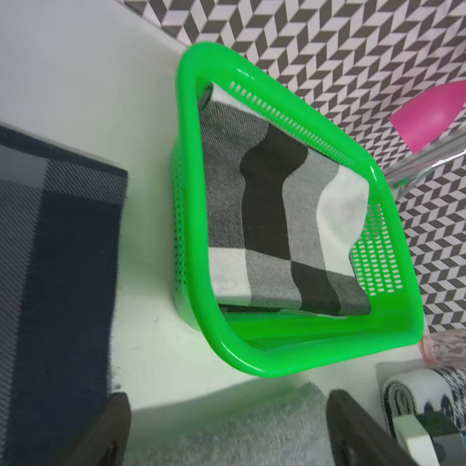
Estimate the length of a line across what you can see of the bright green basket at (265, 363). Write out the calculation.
Physical size ≈ 27.0 cm
Edges: (241, 56), (317, 367)
Size in the image = √((317 - 241)² + (367 - 56)²) = 320 px
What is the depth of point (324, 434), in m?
0.264
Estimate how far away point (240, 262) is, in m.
0.265
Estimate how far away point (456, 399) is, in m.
0.442
